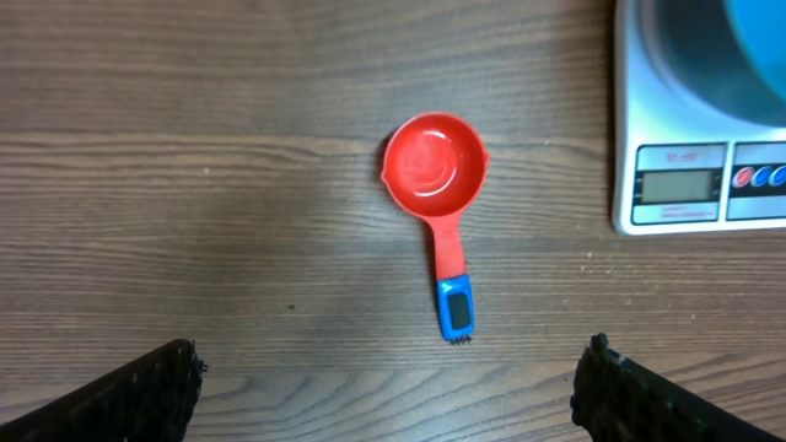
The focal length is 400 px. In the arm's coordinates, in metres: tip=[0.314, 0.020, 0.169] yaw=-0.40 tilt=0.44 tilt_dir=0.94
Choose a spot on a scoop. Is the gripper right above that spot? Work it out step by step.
Scoop: at (435, 167)
Going straight down, the gripper lands at: (364, 263)
Error right in the picture ≈ 0.046 m
Error up in the picture ≈ 0.065 m
Picture right, in the arm's axes = (cos(yaw), sin(yaw)) = (cos(-0.40), sin(-0.40)) = (0.921, -0.389)
Picture up, in the arm's axes = (-sin(yaw), cos(yaw)) = (0.389, 0.921)
Move = error right × picture right + error up × picture up = 0.046 × (0.921, -0.389) + 0.065 × (0.389, 0.921) = (0.068, 0.042) m
Target = tip + move = (0.314, 0.020) + (0.068, 0.042) = (0.382, 0.062) m
Distance to move = √(0.068² + 0.042²) = 0.080 m
Lined up (within 0.02 m)? 0.080 ≥ 0.02, so no
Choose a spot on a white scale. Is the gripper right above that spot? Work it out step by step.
White scale: at (700, 158)
Going straight down, the gripper lands at: (364, 263)
Error right in the picture ≈ 0.230 m
Error up in the picture ≈ 0.073 m
Picture right, in the arm's axes = (cos(yaw), sin(yaw)) = (cos(-0.40), sin(-0.40)) = (0.921, -0.389)
Picture up, in the arm's axes = (-sin(yaw), cos(yaw)) = (0.389, 0.921)
Move = error right × picture right + error up × picture up = 0.230 × (0.921, -0.389) + 0.073 × (0.389, 0.921) = (0.240, -0.022) m
Target = tip + move = (0.314, 0.020) + (0.240, -0.022) = (0.554, -0.002) m
Distance to move = √(0.240² + (-0.022)²) = 0.241 m
Lined up (within 0.02 m)? 0.241 ≥ 0.02, so no
